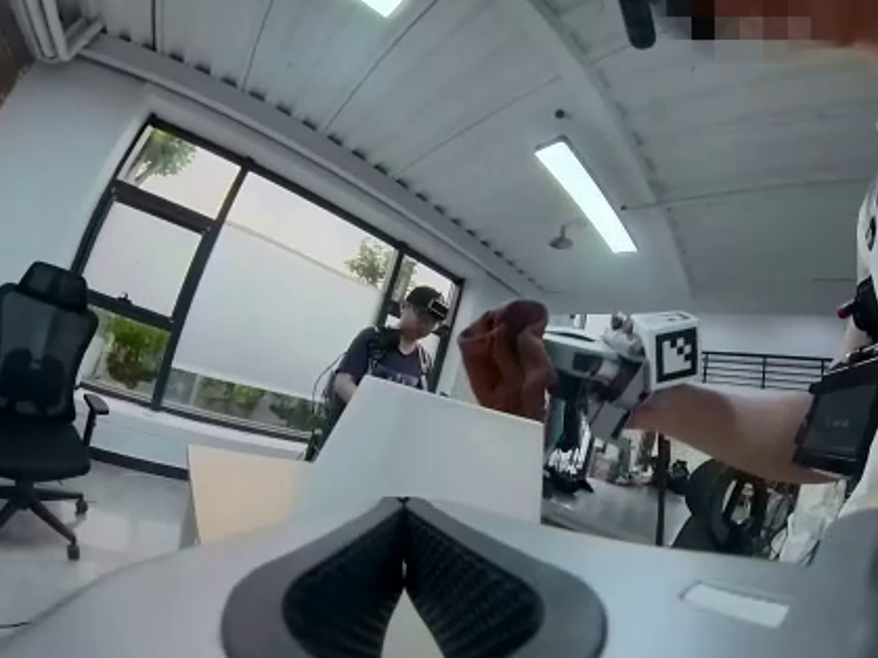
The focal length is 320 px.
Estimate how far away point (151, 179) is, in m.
1.976
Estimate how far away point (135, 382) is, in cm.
202.9
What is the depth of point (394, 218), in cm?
286.9
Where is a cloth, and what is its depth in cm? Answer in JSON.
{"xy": [506, 357], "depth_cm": 32.7}
